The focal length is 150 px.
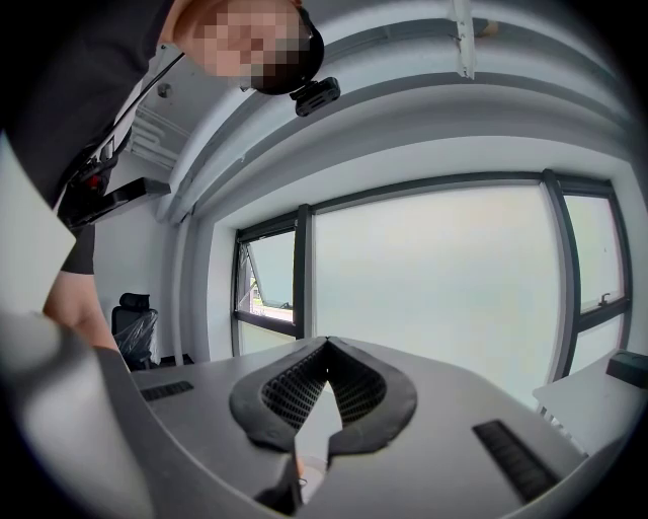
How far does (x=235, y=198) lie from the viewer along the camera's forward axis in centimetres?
107.9

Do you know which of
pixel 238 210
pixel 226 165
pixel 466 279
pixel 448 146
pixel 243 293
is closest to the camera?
pixel 448 146

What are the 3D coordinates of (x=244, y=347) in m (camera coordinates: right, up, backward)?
(-0.834, -0.895, -1.312)

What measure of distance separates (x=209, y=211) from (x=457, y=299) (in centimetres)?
219.7

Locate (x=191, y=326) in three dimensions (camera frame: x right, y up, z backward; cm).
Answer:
(-158.4, -80.0, -135.8)

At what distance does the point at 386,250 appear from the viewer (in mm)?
822

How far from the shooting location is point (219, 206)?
4.069ft

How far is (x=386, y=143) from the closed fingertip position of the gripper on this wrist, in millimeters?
735

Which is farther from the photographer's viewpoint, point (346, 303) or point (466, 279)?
point (346, 303)

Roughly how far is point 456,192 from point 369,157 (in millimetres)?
543

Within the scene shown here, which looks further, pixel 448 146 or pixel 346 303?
pixel 346 303

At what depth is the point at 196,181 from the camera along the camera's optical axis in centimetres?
89.8

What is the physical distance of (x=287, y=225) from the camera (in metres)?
1.11

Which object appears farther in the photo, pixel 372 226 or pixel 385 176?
pixel 372 226

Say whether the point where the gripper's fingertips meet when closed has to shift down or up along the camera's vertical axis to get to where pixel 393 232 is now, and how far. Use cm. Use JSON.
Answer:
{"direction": "up", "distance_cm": 19.9}

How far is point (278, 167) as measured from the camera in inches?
33.30

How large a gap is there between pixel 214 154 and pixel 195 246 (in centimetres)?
124.2

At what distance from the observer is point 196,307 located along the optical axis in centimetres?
127.9

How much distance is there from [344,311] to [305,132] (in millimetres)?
1040

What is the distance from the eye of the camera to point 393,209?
82.7cm

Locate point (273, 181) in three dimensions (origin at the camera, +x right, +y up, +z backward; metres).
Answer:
(-0.323, 0.467, -0.847)

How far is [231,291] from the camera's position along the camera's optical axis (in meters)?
1.33

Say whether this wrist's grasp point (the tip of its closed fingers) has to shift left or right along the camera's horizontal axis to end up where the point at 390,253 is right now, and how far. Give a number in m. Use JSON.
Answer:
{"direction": "right", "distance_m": 0.357}

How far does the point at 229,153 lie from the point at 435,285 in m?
1.34

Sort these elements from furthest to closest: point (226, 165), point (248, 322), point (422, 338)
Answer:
point (248, 322) > point (226, 165) > point (422, 338)

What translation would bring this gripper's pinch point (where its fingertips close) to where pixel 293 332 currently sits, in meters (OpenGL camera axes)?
(-0.221, -0.448, -0.852)

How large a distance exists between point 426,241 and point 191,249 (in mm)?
2324
